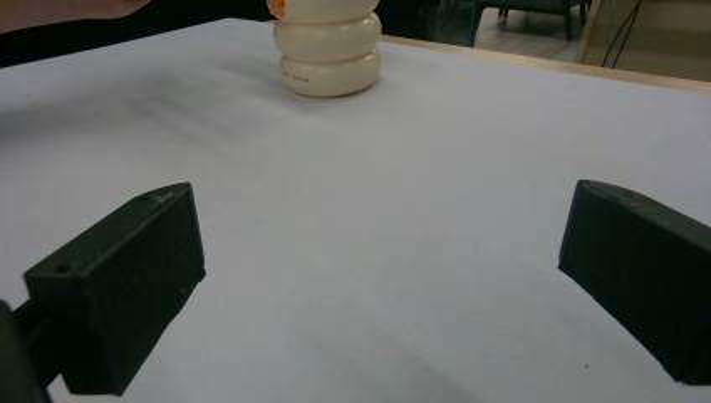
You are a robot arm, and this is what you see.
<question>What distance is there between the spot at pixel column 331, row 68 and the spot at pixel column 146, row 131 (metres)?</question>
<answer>0.170 m</answer>
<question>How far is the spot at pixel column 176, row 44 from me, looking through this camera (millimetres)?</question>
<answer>555 mm</answer>
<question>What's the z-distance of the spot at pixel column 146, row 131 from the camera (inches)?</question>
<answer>12.3 in</answer>
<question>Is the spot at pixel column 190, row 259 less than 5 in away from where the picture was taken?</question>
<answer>yes</answer>
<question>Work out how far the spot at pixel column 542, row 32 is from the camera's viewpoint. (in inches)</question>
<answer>121.1 in</answer>
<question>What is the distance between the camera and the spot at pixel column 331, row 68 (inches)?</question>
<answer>13.0 in</answer>
